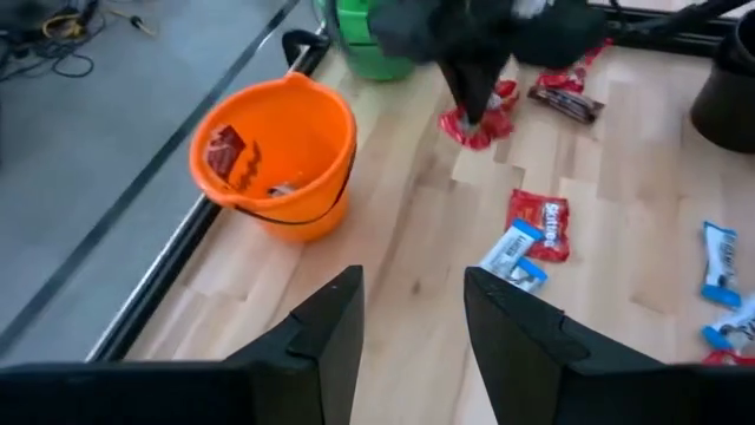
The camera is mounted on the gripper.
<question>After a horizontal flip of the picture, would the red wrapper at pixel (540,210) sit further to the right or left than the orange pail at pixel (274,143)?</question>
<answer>left</answer>
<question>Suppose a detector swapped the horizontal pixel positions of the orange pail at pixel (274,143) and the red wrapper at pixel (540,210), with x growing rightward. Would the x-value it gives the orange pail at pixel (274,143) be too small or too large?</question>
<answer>too large</answer>
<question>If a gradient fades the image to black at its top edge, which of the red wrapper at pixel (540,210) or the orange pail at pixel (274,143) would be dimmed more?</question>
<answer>the orange pail</answer>
